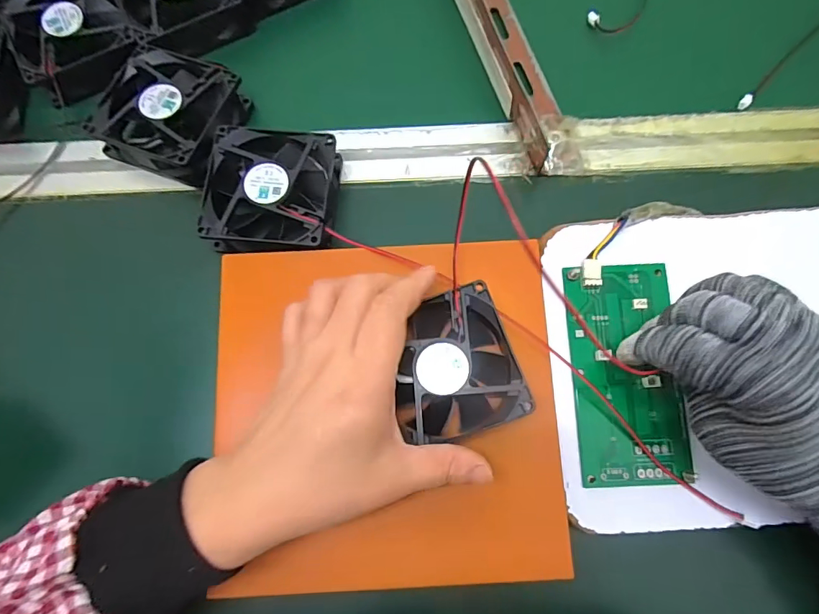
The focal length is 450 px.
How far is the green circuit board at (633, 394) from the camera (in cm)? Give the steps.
Opposite edges: (615, 265), (637, 486)
Actual size ~ 13.5 cm
Size in pixels = sqrt((637 - 615)**2 + (486 - 265)**2) = 222 px
Distance from the camera = focal length * actual size / size in pixels = 450 * 13.5 / 222 = 27.4 cm
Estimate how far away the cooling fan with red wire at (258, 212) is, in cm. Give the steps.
Opposite edges: (203, 189), (340, 189)
Actual size ~ 9.1 cm
Size in pixels = 340 - 203 = 137 px
Distance from the camera = focal length * actual size / size in pixels = 450 * 9.1 / 137 = 29.9 cm
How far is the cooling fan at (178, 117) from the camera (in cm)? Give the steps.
Opposite edges: (207, 60), (133, 166)
Actual size ~ 9.0 cm
Size in pixels = sqrt((207 - 133)**2 + (166 - 60)**2) = 129 px
Distance from the camera = focal length * actual size / size in pixels = 450 * 9.0 / 129 = 31.4 cm
